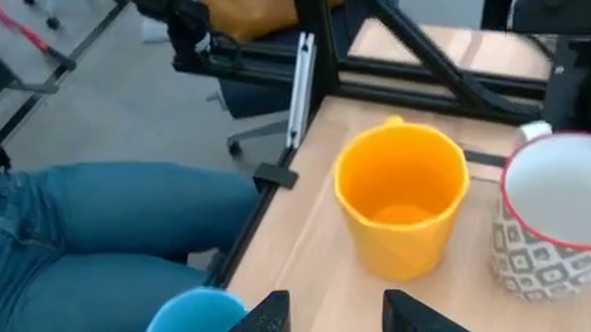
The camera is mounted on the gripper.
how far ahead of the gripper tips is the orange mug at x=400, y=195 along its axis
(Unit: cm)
26.0
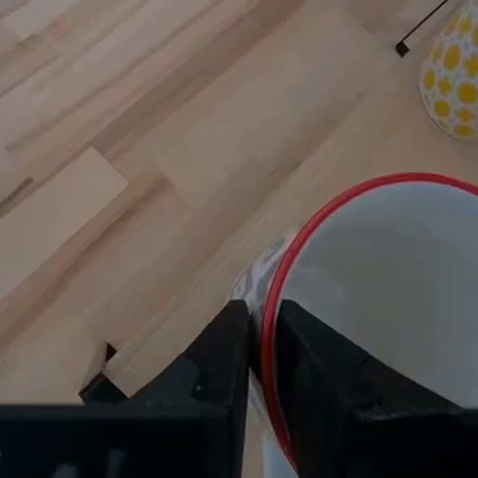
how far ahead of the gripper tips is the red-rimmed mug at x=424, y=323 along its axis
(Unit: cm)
2.7
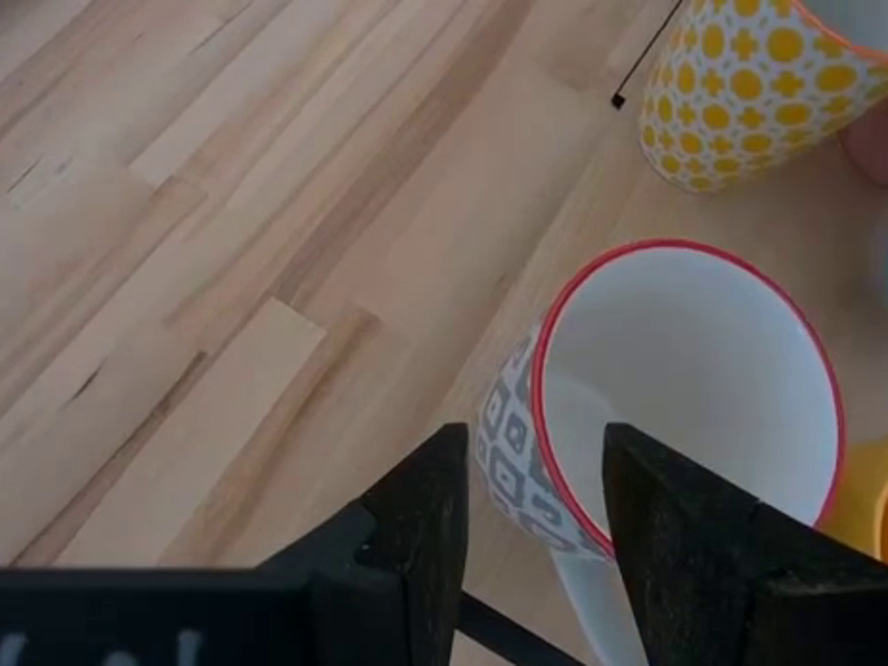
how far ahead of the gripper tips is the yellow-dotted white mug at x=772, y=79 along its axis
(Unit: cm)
14.7
